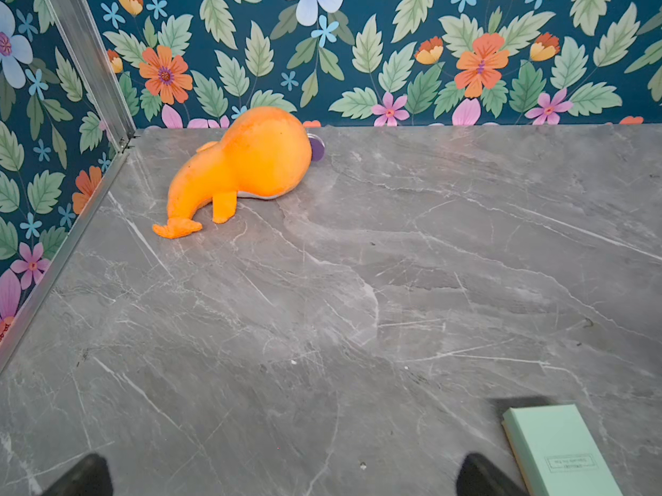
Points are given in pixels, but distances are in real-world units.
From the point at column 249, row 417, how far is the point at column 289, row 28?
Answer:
48.9 cm.
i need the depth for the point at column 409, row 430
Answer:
31.0 cm.
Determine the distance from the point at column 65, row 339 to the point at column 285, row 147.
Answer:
31.6 cm.
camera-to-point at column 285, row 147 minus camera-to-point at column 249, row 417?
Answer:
13.2 cm.
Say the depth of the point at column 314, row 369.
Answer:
34.0 cm.
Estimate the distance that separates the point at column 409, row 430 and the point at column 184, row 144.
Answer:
51.9 cm.
